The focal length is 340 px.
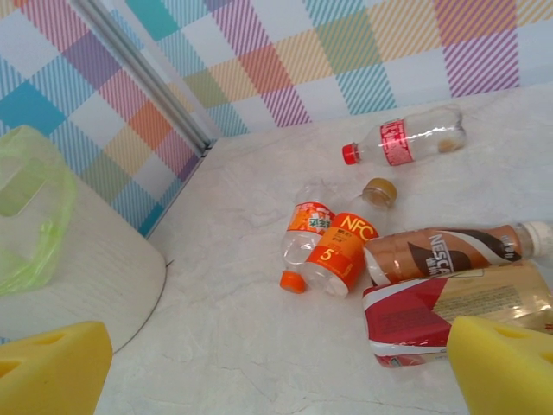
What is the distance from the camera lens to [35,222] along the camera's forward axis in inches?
15.63

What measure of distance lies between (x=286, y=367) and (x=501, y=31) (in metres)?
0.501

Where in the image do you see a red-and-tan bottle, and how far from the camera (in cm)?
(432, 316), 27.0 cm

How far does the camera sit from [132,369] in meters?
0.484

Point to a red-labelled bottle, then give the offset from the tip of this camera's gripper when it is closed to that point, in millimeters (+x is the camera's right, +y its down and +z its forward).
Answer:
(402, 140), offset (167, -124, 348)

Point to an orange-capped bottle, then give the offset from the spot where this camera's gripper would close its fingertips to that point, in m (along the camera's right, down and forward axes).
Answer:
(302, 233), offset (0.036, -0.004, 0.331)

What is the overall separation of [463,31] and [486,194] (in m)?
0.236

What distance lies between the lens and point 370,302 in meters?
0.301

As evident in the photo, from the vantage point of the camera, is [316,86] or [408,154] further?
[316,86]

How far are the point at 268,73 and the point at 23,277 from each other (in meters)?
0.515

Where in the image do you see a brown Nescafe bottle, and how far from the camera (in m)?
(449, 251), 0.309 m

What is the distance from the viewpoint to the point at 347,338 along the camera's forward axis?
35.9cm

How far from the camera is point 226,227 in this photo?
0.595 m

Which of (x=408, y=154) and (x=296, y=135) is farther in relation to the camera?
(x=296, y=135)

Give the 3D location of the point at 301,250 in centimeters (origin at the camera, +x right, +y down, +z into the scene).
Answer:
(3.5, 5.1, 41.5)

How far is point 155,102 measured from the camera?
32.19 inches

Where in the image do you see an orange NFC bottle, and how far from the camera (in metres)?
[341,251], 0.365 metres

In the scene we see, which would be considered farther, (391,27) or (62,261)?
(391,27)

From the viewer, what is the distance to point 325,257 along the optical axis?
14.34 inches

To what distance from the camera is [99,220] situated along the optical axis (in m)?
0.489

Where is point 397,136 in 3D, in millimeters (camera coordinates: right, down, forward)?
(164, -95, 442)

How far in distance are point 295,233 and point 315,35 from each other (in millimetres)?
340
